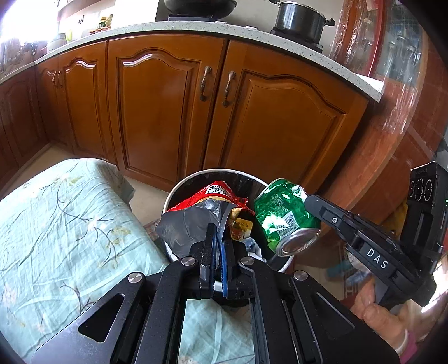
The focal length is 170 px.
how far away is the wooden cabinets at (168, 112) from the camera in this shot
I need it in cm. Answer in JSON. -> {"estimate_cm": 53.5}
Tell me how far into the scene the white-rimmed trash bin at (174, 193) sits, measured from the camera. I need it in cm. Answer in JSON. -> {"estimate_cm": 24.3}
distance from camera to the torn red snack wrapper at (207, 207)? I need it in cm. Answer in JSON. -> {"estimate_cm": 12.1}
